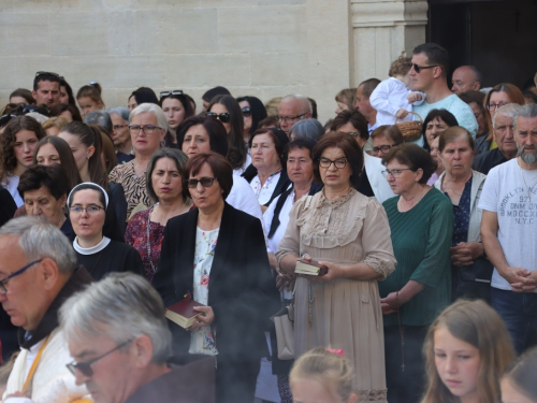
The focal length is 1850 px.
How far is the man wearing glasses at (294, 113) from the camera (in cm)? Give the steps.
Endpoints: (288, 95), (288, 136)
True span ≈ 36.0 cm
Span in the image = 136 − 95 = 41 px
Depth = focal length × true span / span in the image = 1850 × 36.0 / 41 = 1624.4 cm
